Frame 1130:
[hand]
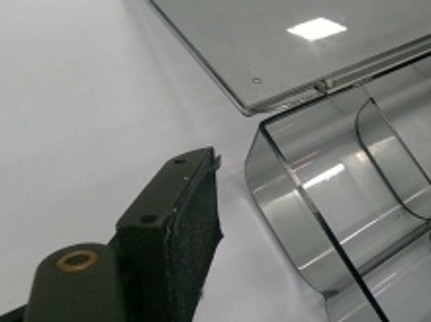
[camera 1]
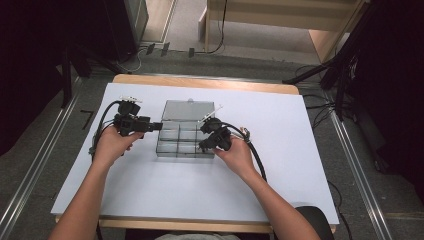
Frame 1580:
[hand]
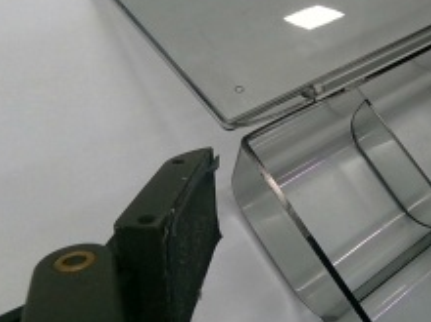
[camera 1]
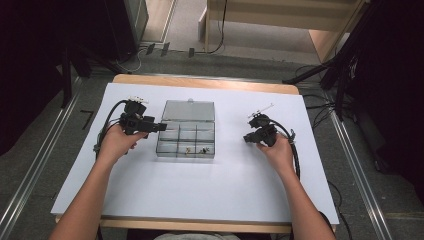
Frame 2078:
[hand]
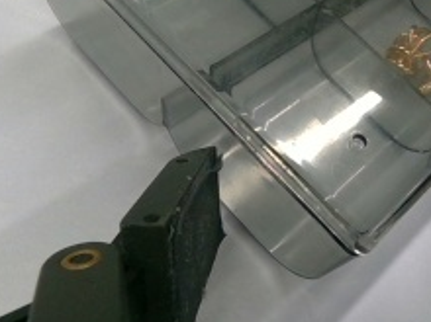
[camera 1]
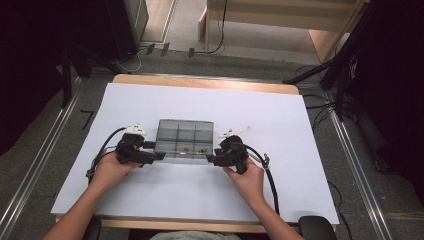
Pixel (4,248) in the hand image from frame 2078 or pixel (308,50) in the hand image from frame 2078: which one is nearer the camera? Pixel (4,248) in the hand image from frame 2078.
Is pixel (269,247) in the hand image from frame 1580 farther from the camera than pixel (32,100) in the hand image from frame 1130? Nope.
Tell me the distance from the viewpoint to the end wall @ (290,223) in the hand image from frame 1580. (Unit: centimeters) 12.2 cm.
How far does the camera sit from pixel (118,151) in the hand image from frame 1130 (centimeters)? 18.1 cm.
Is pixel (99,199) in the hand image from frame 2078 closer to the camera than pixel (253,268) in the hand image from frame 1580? Yep.
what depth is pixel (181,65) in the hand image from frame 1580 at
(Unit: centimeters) 19.0 cm.
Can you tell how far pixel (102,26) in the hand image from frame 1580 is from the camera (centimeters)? 19.6 cm.
